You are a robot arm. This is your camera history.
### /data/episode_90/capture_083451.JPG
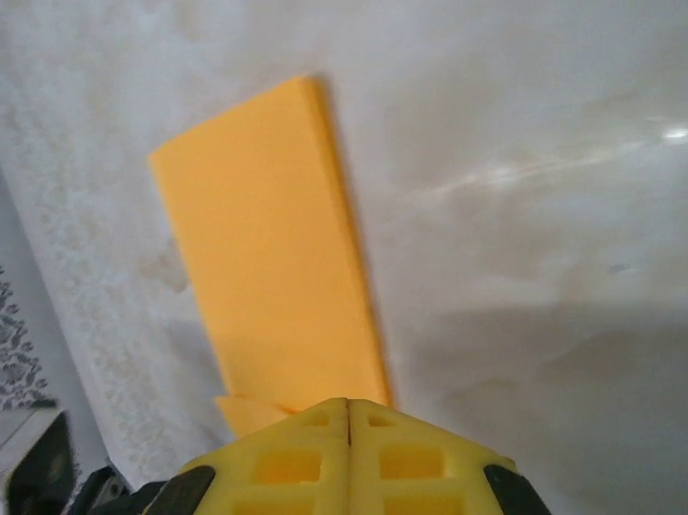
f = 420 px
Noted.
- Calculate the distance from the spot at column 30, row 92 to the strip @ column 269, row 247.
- Going straight from the spot at column 30, row 92 to the strip @ column 269, row 247 covers 297 millimetres.
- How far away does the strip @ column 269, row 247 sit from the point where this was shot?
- Measured from the camera, the strip @ column 269, row 247 is 131 millimetres away.
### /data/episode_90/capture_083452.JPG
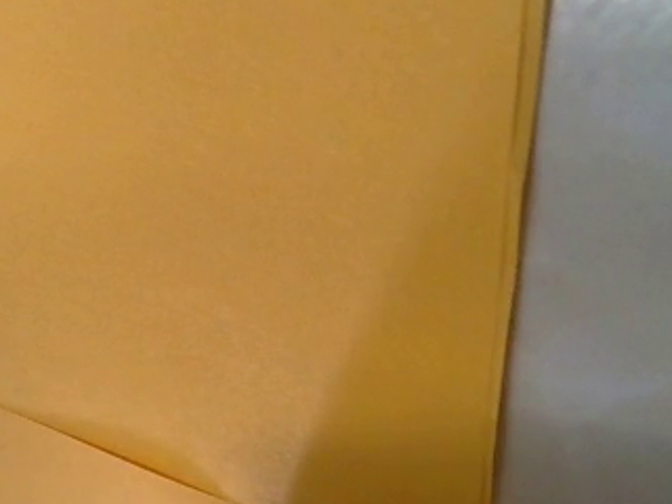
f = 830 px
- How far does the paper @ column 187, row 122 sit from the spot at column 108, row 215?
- Measured point to point, the spot at column 108, row 215 and the paper @ column 187, row 122 are 17 millimetres apart.
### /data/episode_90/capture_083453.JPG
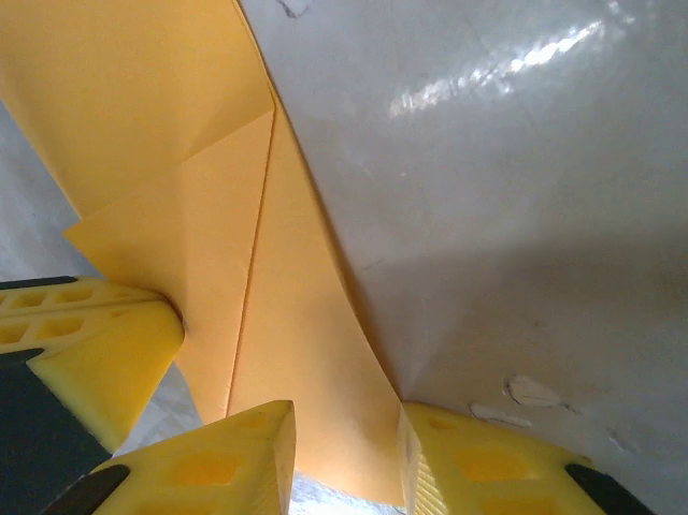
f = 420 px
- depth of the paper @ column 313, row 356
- In camera coordinates, the paper @ column 313, row 356 has a depth of 100 millimetres.
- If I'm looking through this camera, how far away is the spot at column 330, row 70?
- Looking through the camera, the spot at column 330, row 70 is about 63 millimetres away.
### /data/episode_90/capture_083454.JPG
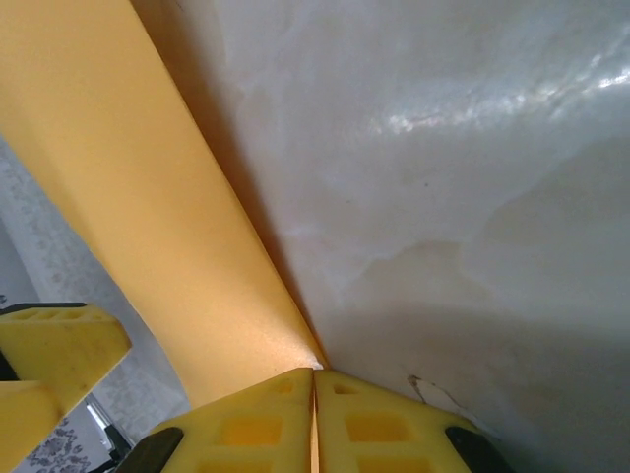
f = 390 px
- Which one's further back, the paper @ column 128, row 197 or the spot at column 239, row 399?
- Between the paper @ column 128, row 197 and the spot at column 239, row 399, the greater distance from the camera belongs to the paper @ column 128, row 197.
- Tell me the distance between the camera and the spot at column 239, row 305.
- From the look of it, the spot at column 239, row 305 is 101 millimetres from the camera.
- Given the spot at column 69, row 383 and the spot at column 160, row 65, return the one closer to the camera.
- Of the spot at column 69, row 383 and the spot at column 160, row 65, the shallower in depth is the spot at column 160, row 65.
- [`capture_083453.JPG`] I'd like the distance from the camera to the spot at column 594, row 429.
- In camera coordinates, the spot at column 594, row 429 has a depth of 66 millimetres.
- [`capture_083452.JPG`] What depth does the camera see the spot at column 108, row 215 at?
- In camera coordinates, the spot at column 108, row 215 has a depth of 86 millimetres.
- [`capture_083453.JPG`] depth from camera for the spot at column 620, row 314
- The depth of the spot at column 620, row 314 is 55 millimetres.
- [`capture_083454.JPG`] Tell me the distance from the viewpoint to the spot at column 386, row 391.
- The z-distance from the camera to the spot at column 386, row 391 is 76 millimetres.
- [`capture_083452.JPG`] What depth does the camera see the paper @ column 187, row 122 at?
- Relative to the camera, the paper @ column 187, row 122 sits at a depth of 75 millimetres.
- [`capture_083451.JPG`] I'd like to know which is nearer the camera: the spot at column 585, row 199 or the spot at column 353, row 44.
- Depth-wise, of the spot at column 585, row 199 and the spot at column 353, row 44, the nearer is the spot at column 585, row 199.
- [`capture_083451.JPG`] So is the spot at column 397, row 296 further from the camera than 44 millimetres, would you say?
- yes
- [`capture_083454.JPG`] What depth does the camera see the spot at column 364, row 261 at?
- The camera sees the spot at column 364, row 261 at a depth of 68 millimetres.
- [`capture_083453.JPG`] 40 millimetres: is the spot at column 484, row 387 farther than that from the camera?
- yes
